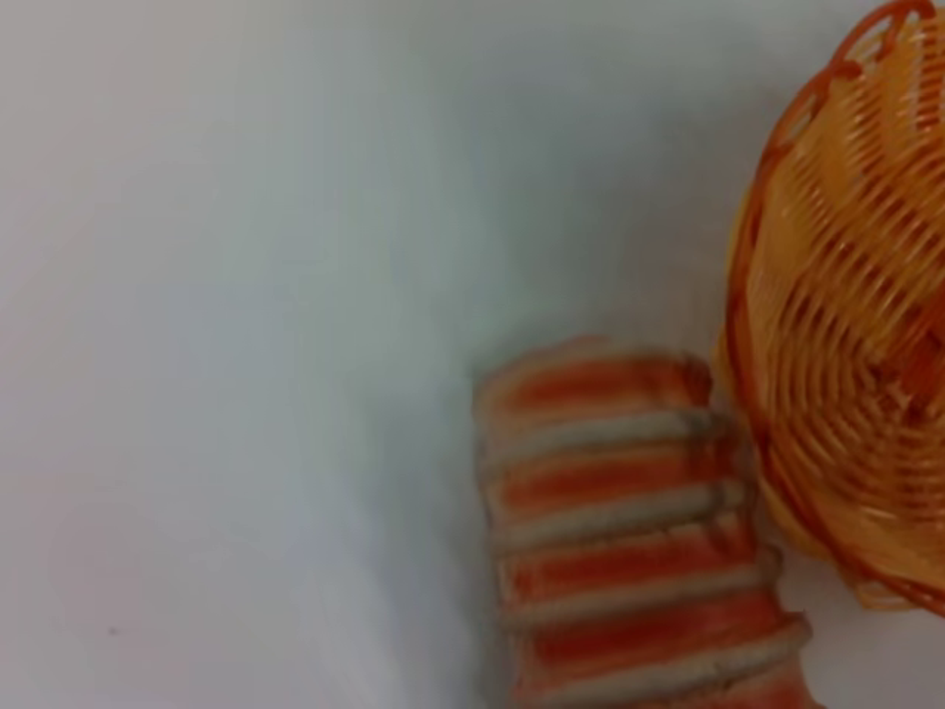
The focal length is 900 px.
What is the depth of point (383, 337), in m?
0.216
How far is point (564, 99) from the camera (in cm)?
24.8
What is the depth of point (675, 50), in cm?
26.0
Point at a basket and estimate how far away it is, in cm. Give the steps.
Pixel: (832, 350)
Opposite edges: (832, 56), (832, 560)
Span in the image = 560 - 56 = 504 px
True span ≈ 11.2 cm
Depth = focal length * true span / span in the image = 900 * 11.2 / 504 = 20.0 cm
